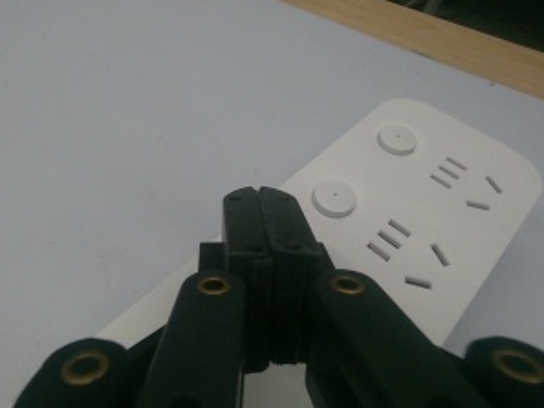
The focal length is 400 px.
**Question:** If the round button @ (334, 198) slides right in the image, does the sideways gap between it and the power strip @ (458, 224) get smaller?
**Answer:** yes

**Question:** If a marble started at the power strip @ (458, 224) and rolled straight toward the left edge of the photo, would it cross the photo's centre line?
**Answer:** yes

